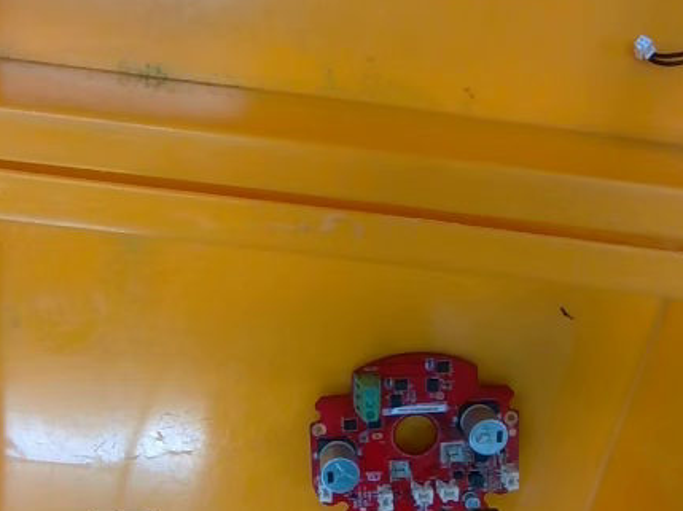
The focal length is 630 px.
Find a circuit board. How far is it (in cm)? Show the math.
Pixel: (401, 444)
Edge pixels: (311, 448), (518, 448)
Apparent size = 518 - 311 = 207 px
True size ≈ 9.1 cm
Distance = focal length · true size / apparent size = 630 · 9.1 / 207 = 27.7 cm
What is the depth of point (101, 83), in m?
0.22
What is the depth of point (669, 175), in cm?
19.8
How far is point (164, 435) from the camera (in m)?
0.28
